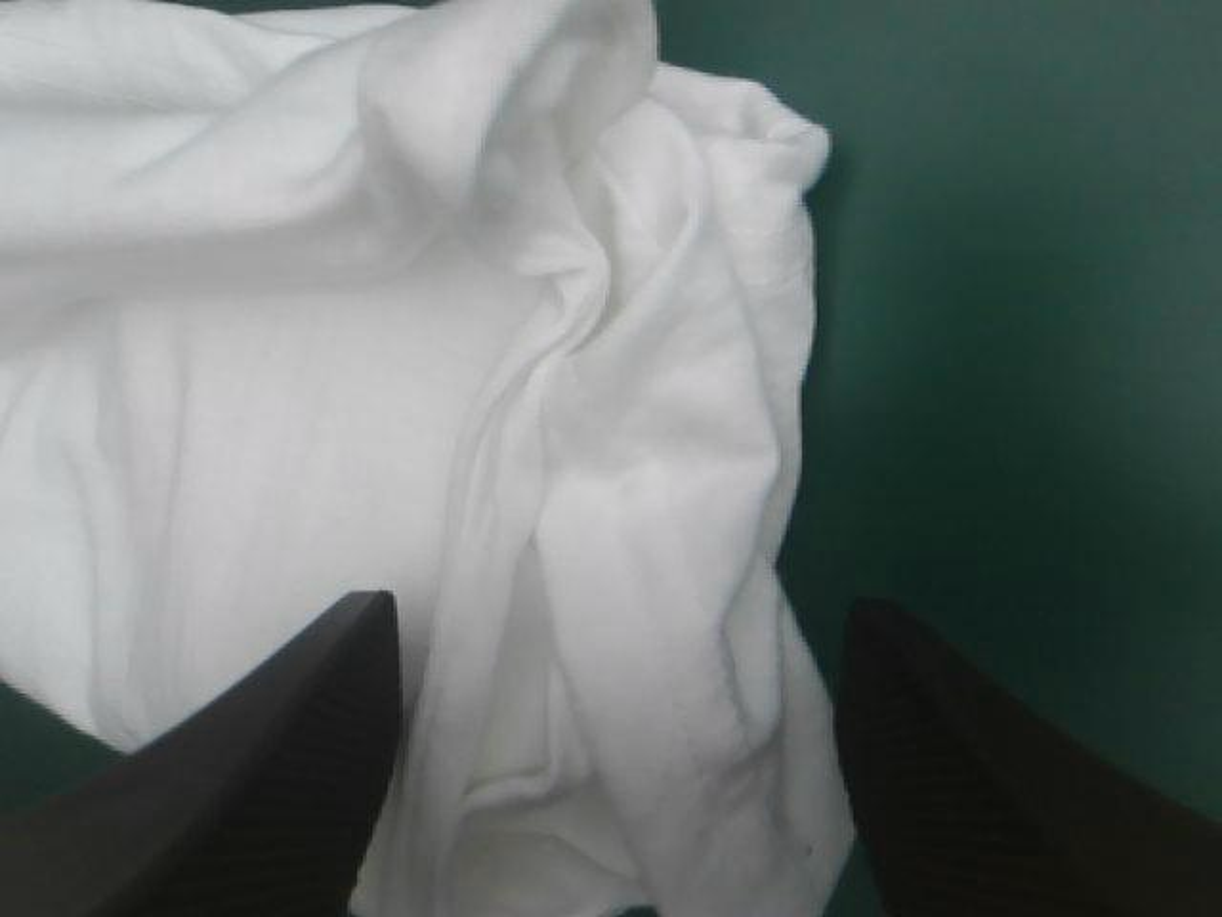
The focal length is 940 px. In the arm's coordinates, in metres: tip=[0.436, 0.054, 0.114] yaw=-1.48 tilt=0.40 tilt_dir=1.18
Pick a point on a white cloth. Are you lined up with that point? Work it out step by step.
White cloth: at (413, 304)
Going straight down, the gripper lands at: (619, 662)
Error right in the image: about -0.038 m
Error up in the image: about 0.044 m
Image right, in the arm's axes = (cos(yaw), sin(yaw)) = (cos(-1.48), sin(-1.48)) = (0.091, -0.996)
Image up, in the arm's axes = (-sin(yaw), cos(yaw)) = (0.996, 0.091)
Move = error right * image right + error up * image up = -0.038 * (0.091, -0.996) + 0.044 * (0.996, 0.091) = (0.040, 0.042) m
New position = tip + move = (0.436, 0.054) + (0.040, 0.042) = (0.476, 0.096) m
Length of the move = sqrt(0.040^2 + 0.042^2) = 0.058 m
Lined up (within 0.02 m)? 0.058 >= 0.02, so no
